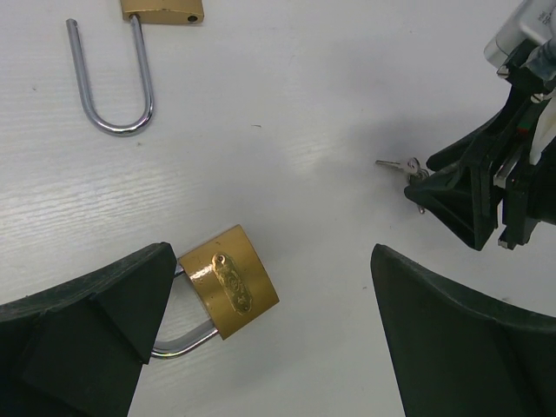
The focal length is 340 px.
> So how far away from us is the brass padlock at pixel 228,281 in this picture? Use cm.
Depth: 23.8 cm.
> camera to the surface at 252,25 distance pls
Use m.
Around 0.280 m.
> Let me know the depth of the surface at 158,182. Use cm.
24.1 cm or so.
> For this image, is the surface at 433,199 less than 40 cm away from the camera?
yes
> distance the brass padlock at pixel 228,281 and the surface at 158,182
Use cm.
About 8.6 cm apart.
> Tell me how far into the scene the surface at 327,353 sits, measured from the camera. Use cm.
It's about 28.4 cm away.
